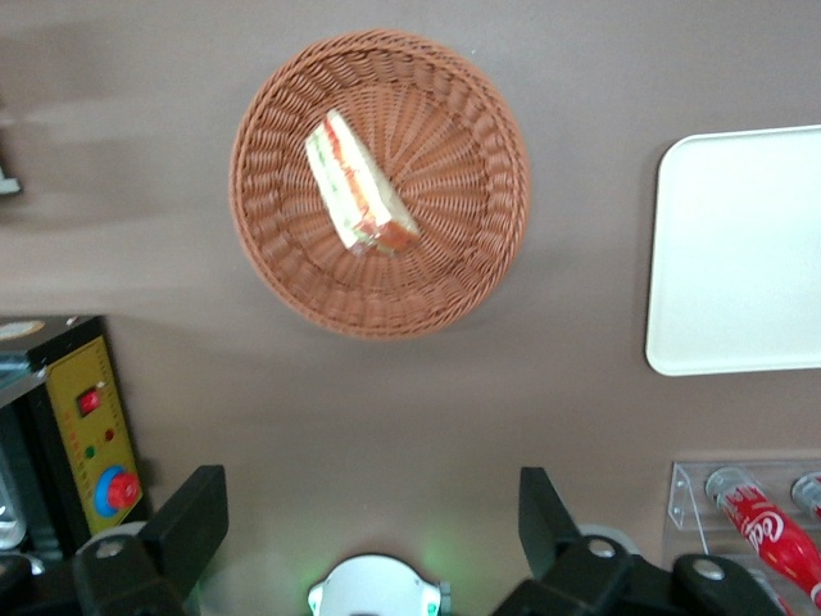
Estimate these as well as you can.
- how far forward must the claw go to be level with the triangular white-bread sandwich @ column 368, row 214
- 28.1 cm
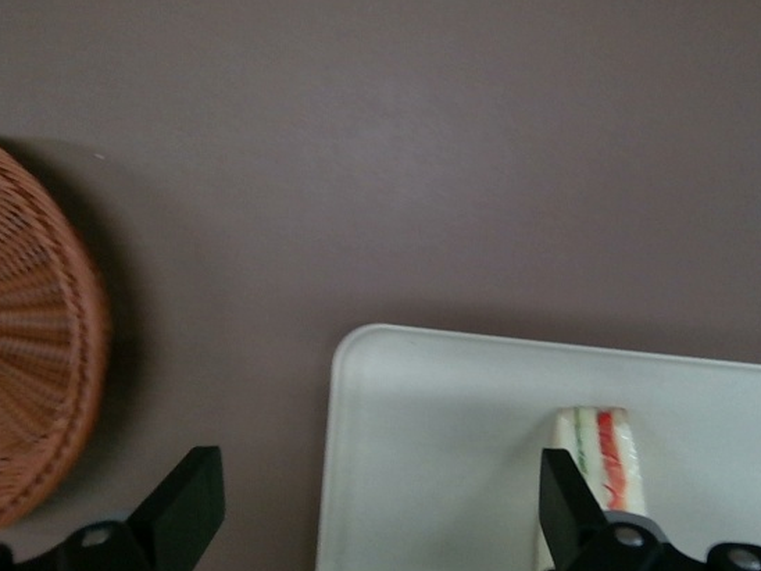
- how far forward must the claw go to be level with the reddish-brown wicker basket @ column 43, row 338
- 21.8 cm
